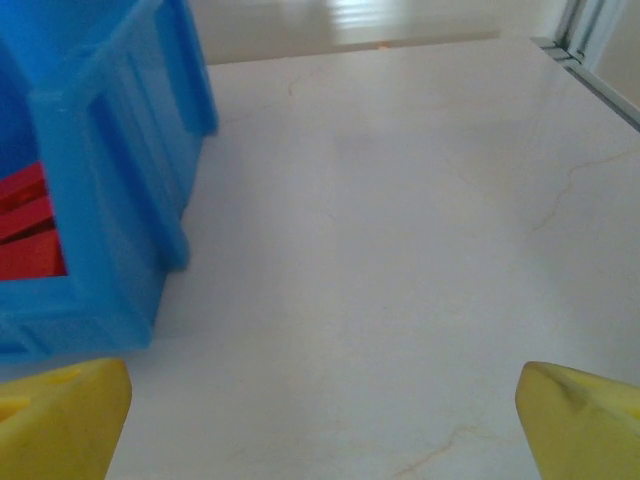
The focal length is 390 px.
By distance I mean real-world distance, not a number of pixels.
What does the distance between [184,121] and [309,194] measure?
92 mm

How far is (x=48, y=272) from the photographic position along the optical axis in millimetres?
172

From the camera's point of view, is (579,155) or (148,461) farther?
(579,155)

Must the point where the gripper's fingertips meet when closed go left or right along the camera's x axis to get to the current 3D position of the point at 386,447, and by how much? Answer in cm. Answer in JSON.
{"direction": "right", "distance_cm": 2.4}

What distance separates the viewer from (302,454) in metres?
0.144

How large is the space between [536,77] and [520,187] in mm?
160

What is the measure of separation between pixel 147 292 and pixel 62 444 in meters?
0.112

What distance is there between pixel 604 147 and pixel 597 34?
8.71 inches

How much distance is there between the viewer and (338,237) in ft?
0.723

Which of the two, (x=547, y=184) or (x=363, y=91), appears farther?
(x=363, y=91)

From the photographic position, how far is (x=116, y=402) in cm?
9.0

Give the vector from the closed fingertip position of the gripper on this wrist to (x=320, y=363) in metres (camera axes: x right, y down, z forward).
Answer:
(0.000, 0.019, 0.075)

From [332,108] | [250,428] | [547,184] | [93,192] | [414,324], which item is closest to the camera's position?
[93,192]

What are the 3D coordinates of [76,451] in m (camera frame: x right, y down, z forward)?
(-0.048, 0.042, 0.077)

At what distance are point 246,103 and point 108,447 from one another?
11.80 inches

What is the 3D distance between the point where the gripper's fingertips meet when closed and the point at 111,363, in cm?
4.9

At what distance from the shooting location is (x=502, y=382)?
0.158 metres

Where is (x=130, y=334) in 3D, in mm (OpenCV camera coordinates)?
(-72, 36, 149)

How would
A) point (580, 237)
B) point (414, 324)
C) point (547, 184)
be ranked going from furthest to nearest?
point (547, 184) → point (580, 237) → point (414, 324)

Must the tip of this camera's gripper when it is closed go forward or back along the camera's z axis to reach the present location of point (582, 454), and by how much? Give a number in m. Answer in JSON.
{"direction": "back", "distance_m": 0.021}

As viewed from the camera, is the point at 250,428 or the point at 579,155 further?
the point at 579,155

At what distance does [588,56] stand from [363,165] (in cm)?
31.9

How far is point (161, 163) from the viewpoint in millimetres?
203

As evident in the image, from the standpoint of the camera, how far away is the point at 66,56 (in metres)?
0.133

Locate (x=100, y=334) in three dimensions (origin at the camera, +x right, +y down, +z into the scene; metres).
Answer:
(-0.081, 0.035, 0.145)

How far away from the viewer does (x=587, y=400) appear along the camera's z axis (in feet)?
0.237

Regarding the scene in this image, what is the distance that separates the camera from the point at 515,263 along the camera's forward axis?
0.654 feet
